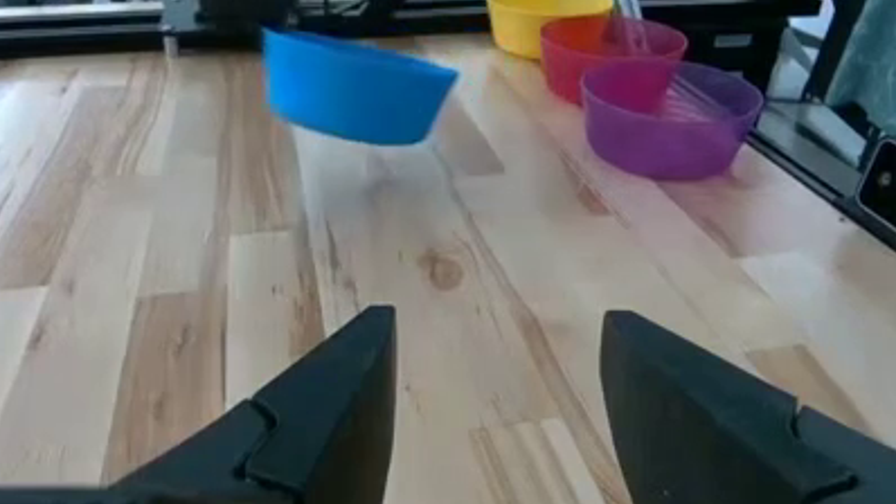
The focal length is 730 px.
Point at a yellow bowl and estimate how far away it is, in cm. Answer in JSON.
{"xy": [518, 37], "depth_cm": 67.0}
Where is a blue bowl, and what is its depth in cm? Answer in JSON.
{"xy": [359, 93], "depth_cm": 39.1}
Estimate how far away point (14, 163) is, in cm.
48.9
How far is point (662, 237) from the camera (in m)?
0.415
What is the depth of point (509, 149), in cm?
51.5
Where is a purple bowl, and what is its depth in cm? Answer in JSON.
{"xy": [681, 95], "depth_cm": 54.6}
